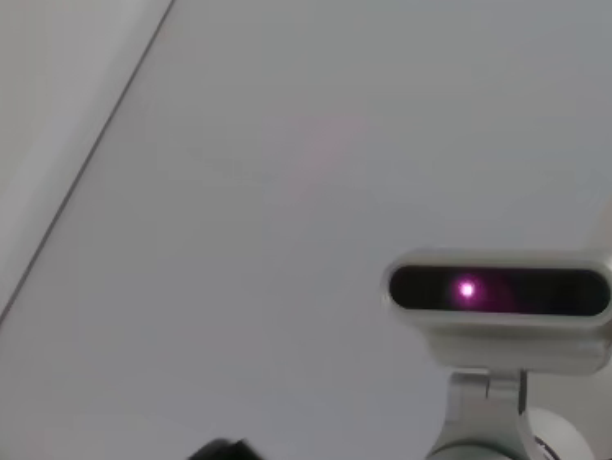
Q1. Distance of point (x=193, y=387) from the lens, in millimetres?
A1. 784 mm

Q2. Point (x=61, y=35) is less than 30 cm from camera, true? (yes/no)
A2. No

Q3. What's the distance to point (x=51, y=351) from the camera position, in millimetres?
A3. 804 mm

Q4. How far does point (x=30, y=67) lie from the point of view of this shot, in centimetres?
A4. 69.4 cm

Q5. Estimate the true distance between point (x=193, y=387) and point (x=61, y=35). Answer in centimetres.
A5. 28.3 cm

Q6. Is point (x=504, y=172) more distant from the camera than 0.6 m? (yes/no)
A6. Yes

